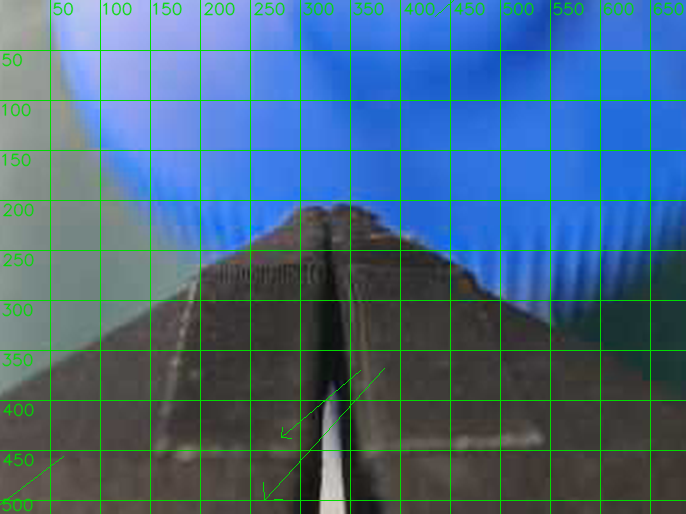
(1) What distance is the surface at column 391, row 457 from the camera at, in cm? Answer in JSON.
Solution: {"estimate_cm": 9.7}
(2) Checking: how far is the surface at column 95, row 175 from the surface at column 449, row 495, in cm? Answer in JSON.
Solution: {"estimate_cm": 28.9}
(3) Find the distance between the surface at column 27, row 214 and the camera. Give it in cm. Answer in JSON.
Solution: {"estimate_cm": 36.5}
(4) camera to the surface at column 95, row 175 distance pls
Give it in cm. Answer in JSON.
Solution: {"estimate_cm": 37.0}
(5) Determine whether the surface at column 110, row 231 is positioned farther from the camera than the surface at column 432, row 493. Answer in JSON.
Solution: {"estimate": true}
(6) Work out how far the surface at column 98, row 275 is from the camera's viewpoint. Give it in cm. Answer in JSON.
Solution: {"estimate_cm": 35.5}
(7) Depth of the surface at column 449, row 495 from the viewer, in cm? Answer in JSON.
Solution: {"estimate_cm": 9.0}
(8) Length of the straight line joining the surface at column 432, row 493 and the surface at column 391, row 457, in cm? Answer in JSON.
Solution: {"estimate_cm": 0.6}
